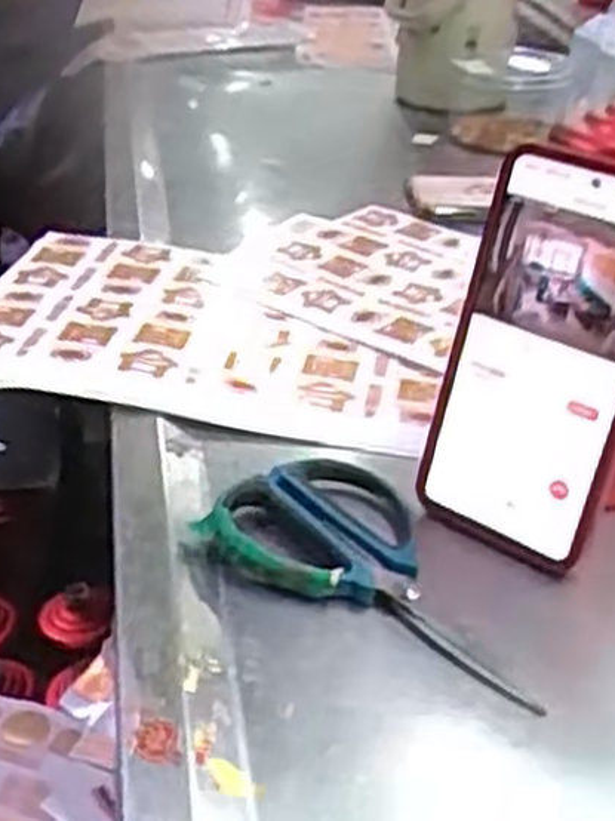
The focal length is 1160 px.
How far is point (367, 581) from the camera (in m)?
0.48
